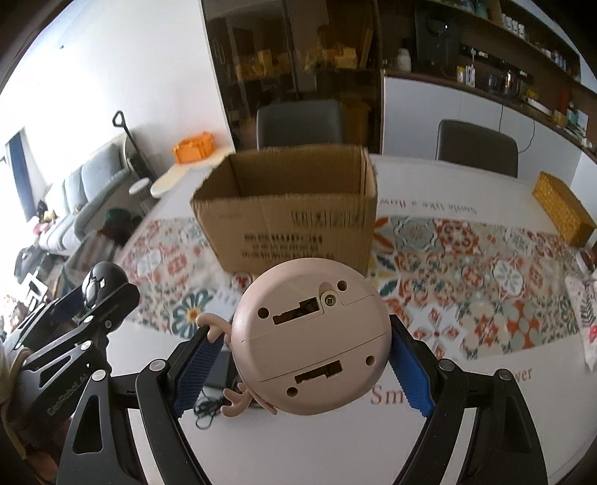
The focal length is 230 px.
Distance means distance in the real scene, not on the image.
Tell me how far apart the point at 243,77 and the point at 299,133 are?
0.543m

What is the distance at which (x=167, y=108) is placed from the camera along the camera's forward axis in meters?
1.313

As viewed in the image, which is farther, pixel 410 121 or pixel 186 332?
pixel 410 121

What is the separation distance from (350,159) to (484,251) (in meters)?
0.312

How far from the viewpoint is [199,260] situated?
0.412m

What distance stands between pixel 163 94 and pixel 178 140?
1.450ft

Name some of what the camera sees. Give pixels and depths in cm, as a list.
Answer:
- pink round gadget [310,343]: 8.3 cm
- open cardboard box [291,220]: 26.4 cm

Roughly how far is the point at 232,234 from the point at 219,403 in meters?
0.216

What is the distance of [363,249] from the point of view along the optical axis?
0.283 meters

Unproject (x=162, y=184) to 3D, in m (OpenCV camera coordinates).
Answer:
(-0.944, -0.489, 1.292)

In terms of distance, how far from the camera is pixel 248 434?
210 millimetres

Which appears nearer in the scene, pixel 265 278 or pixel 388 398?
pixel 265 278

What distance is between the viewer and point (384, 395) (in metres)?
0.227

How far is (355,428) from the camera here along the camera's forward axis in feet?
0.673

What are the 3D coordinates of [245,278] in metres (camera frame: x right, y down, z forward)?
(-0.093, 0.035, 0.370)

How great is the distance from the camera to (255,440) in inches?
8.05

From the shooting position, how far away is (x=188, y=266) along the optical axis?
40.5 centimetres

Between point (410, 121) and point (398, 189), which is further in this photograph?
point (410, 121)
